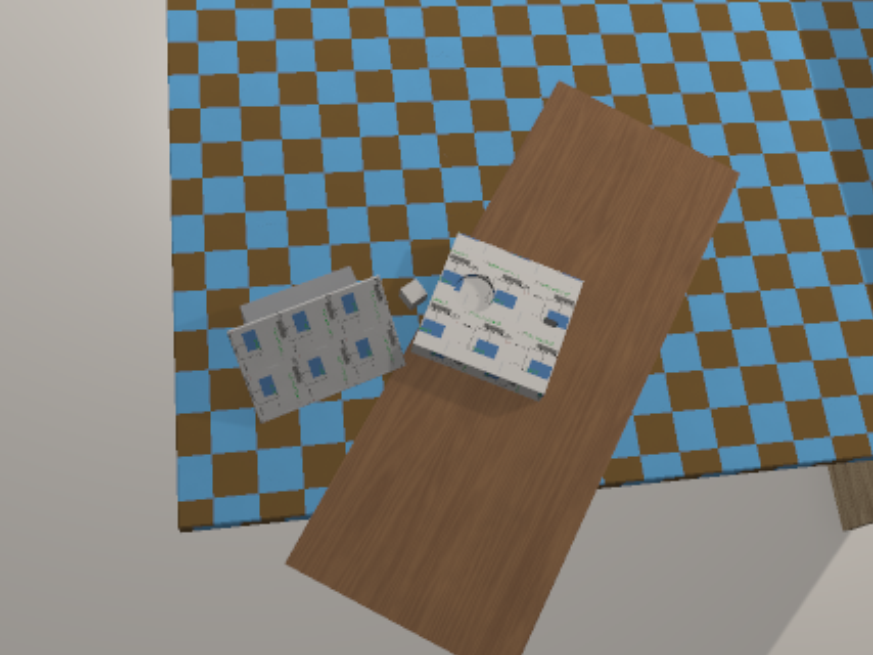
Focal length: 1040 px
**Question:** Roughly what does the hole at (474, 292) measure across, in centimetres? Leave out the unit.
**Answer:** 4.7

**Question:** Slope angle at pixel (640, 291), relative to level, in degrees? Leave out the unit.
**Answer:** 0

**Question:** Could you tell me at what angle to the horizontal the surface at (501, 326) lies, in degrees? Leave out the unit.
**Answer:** 0

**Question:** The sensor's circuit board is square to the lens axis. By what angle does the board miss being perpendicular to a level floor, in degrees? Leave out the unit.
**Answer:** 70

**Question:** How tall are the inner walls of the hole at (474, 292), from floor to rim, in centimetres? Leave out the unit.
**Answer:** 0.9

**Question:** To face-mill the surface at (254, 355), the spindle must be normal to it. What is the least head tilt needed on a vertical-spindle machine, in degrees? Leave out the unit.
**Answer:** 40

